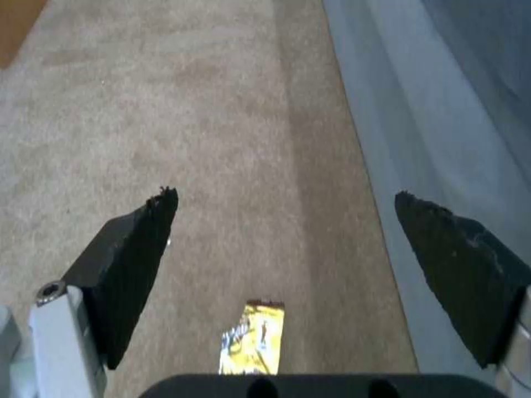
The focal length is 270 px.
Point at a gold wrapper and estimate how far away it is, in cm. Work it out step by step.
Pixel: (254, 337)
Edges: (222, 335), (281, 341)
Span in the image = sqrt((281 - 222)^2 + (341 - 335)^2) = 59 px
True span: about 7.4 cm
Depth = focal length * true span / span in the image = 270 * 7.4 / 59 = 33.9 cm
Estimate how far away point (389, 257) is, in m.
0.391
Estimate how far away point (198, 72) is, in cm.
61.4
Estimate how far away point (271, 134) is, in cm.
51.6
